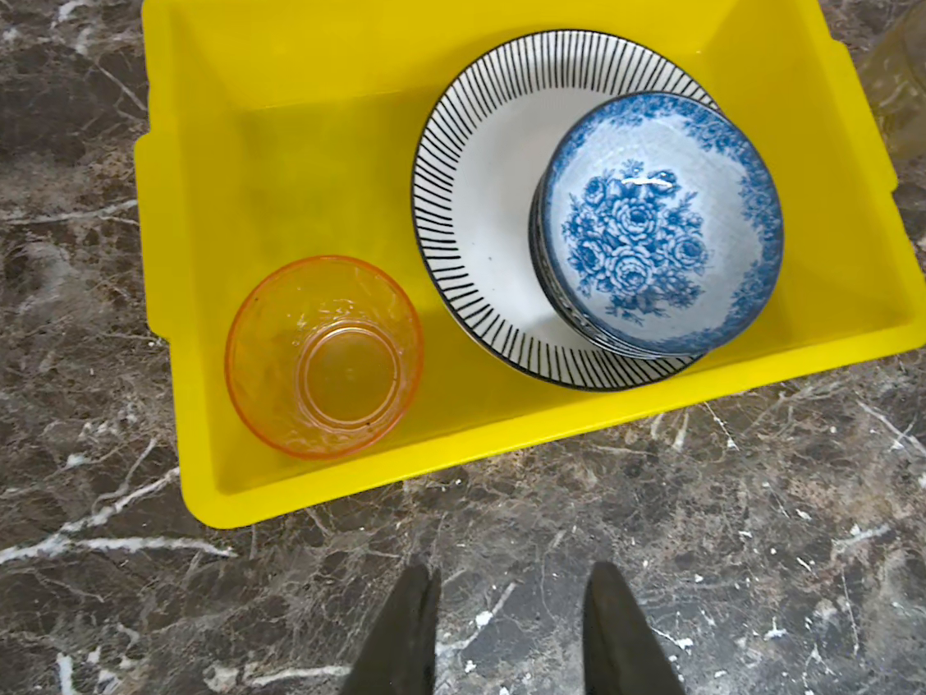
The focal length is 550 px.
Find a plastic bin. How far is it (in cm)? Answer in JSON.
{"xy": [451, 6], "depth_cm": 31.6}
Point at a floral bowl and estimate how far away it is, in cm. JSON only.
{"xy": [654, 219], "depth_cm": 29.8}
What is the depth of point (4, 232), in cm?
32.6
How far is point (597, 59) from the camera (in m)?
0.341
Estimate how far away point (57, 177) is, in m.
0.337
